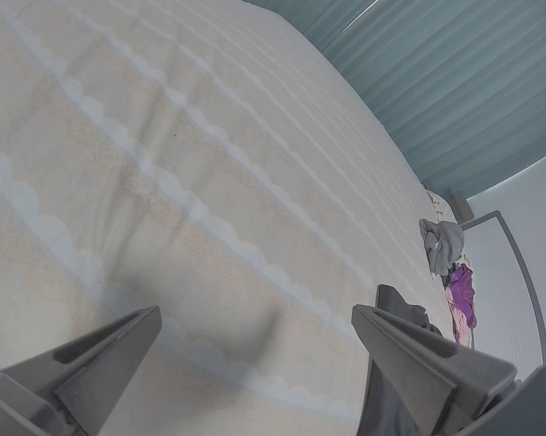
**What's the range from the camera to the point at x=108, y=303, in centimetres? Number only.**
8.3

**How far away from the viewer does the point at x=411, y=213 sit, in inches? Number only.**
23.2

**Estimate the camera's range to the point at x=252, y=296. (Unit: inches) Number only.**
5.6

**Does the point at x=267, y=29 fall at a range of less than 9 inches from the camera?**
no

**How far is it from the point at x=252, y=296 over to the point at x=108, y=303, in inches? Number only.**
3.6

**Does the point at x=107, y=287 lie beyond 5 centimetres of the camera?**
yes

